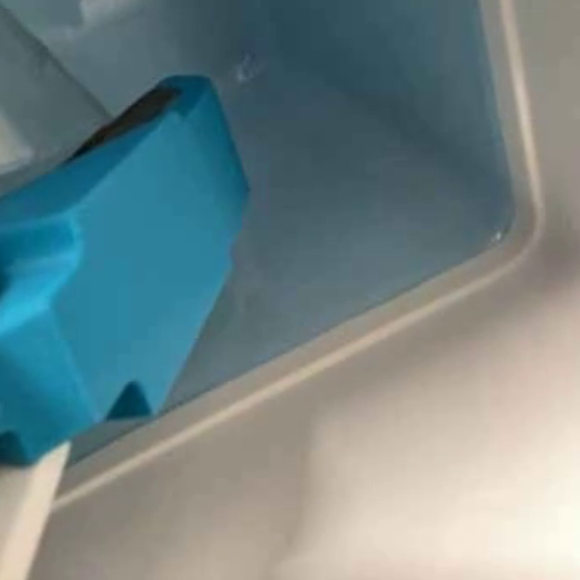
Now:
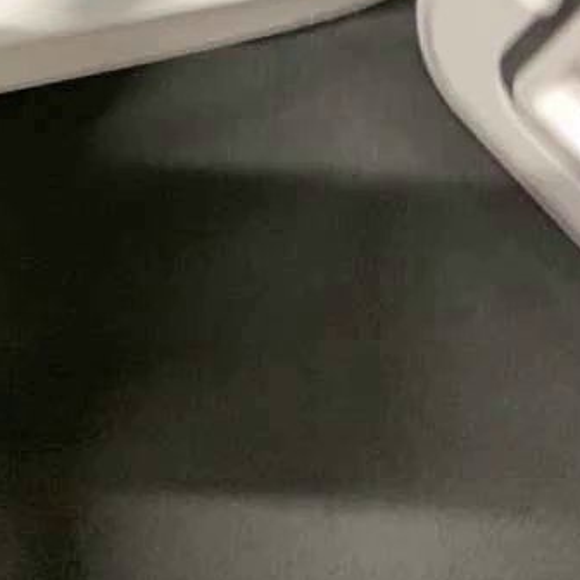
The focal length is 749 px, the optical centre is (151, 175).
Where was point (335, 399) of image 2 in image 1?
out of view
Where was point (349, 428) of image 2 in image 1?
out of view
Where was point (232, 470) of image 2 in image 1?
out of view
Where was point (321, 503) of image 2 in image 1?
out of view
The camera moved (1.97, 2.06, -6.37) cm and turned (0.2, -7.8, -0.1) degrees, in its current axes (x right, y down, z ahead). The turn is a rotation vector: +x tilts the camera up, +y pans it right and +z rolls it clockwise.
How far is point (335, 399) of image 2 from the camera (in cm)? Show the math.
In image 1: out of view, so can't triangulate
Depth ≈ 19.2 cm
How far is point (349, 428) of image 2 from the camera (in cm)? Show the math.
In image 1: out of view, so can't triangulate
Depth ≈ 19.0 cm
